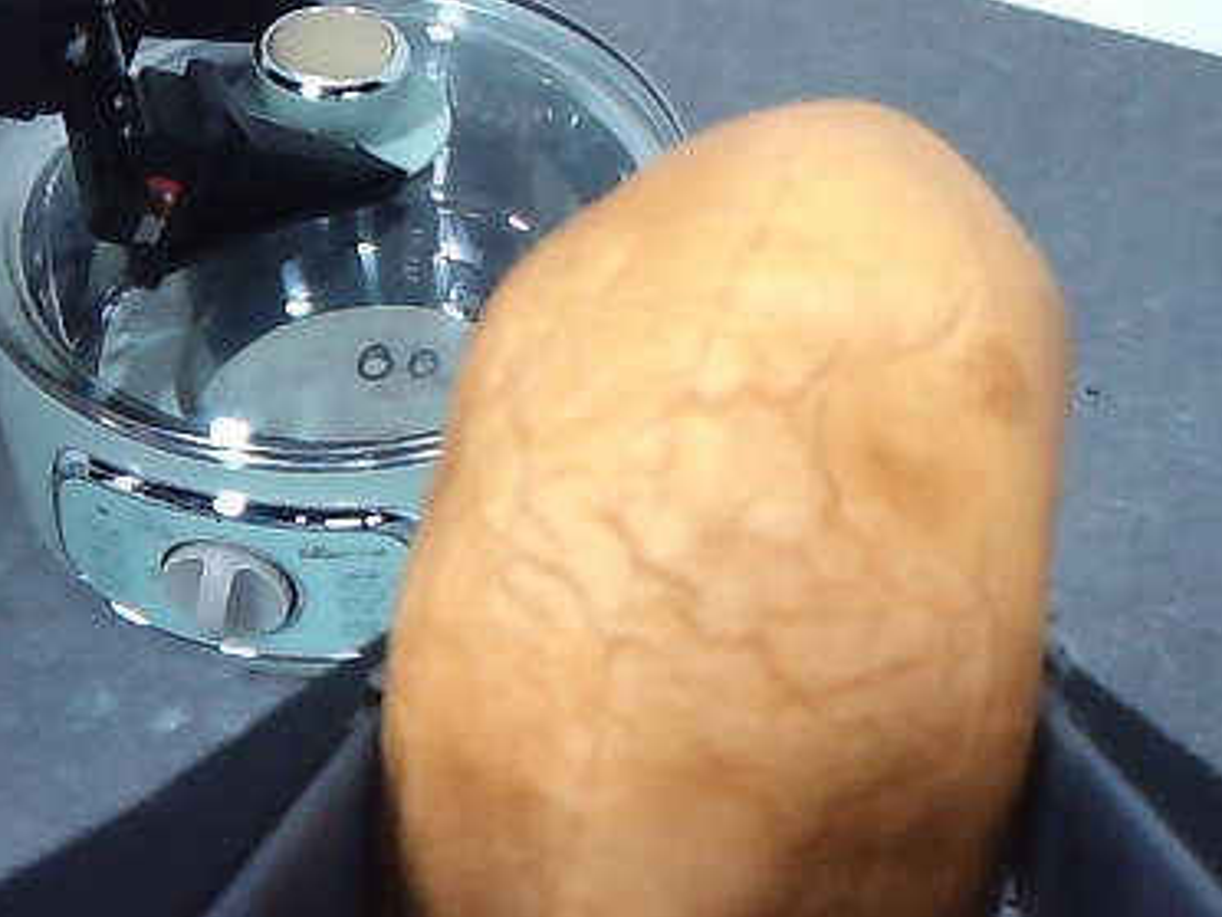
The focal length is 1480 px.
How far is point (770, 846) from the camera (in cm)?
9.3
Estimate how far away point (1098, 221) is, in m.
0.730
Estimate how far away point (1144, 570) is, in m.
0.594
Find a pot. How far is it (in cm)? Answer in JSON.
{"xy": [274, 494], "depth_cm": 42.1}
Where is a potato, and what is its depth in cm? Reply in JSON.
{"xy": [730, 626], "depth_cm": 9.4}
